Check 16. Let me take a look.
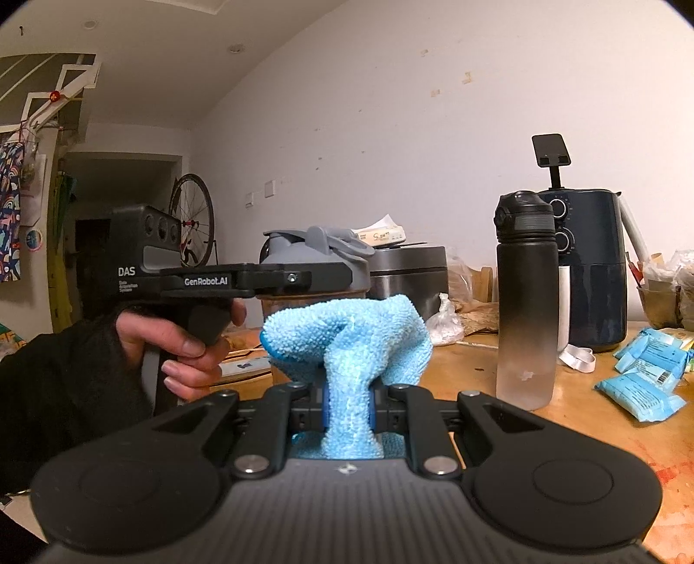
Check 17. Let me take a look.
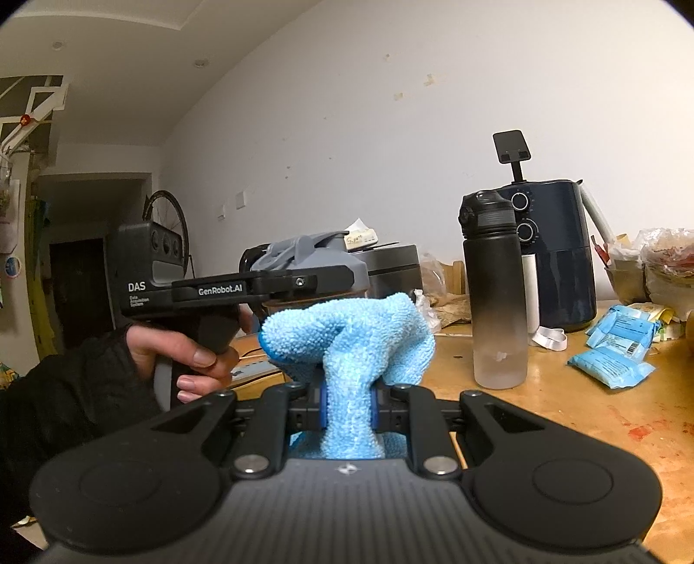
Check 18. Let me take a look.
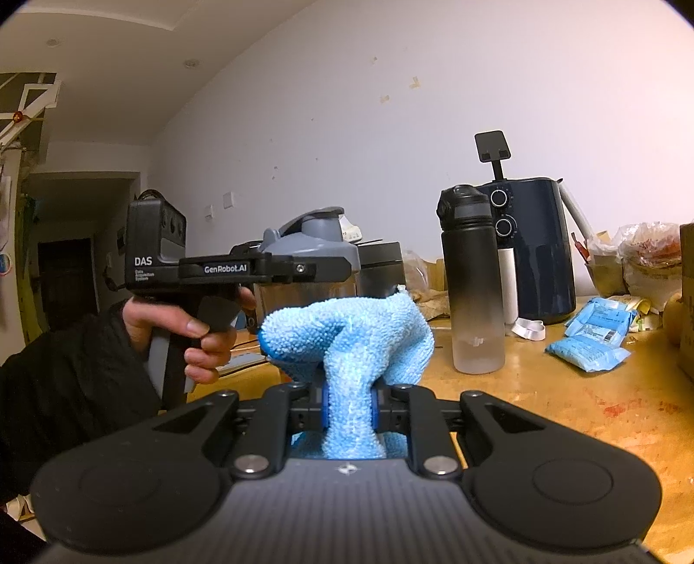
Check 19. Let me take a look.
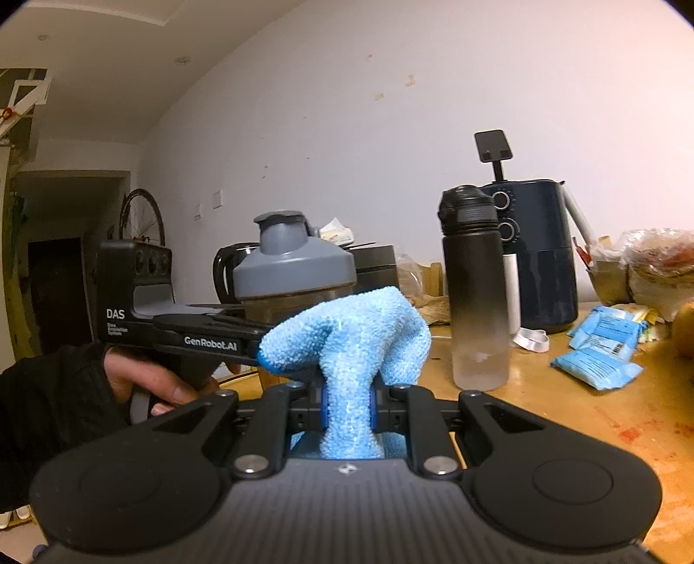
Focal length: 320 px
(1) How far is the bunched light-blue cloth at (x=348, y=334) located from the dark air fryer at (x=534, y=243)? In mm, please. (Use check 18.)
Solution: My estimate is 575 millimetres.
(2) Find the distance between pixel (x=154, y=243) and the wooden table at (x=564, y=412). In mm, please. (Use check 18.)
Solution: Close to 394 millimetres.
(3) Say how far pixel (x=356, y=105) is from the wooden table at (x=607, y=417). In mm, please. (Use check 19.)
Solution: Approximately 1296 millimetres.
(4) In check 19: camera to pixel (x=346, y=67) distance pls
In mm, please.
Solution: I'd estimate 1138 millimetres.
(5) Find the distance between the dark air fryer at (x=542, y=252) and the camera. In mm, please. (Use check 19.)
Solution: The depth is 510 millimetres.
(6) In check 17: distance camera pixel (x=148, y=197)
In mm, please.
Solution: It's roughly 2493 millimetres from the lens.
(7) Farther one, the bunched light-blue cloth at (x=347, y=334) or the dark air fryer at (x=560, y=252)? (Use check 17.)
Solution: The dark air fryer, it's more distant.
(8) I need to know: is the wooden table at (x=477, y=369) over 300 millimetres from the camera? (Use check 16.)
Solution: yes
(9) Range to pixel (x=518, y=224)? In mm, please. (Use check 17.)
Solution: 525 millimetres or so.
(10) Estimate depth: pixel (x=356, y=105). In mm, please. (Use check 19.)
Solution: I'd say 1149 millimetres.
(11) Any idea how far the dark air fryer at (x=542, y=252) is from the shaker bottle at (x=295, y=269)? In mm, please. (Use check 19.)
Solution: 500 millimetres or so.
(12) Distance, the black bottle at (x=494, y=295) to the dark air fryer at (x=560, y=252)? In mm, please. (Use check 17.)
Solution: roughly 275 millimetres
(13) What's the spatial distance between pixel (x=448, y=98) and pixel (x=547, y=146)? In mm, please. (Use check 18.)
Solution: Best guess: 399 millimetres.
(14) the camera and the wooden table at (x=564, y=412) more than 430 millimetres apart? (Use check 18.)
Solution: no
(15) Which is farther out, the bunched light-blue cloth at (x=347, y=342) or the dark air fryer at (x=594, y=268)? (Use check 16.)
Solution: The more distant is the dark air fryer.
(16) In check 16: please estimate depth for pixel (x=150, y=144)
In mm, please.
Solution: It's roughly 2309 millimetres from the lens.
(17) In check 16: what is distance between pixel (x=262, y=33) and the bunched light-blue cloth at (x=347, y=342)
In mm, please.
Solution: About 2208 millimetres.
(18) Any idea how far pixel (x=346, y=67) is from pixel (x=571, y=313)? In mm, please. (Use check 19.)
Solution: I'd say 1259 millimetres.
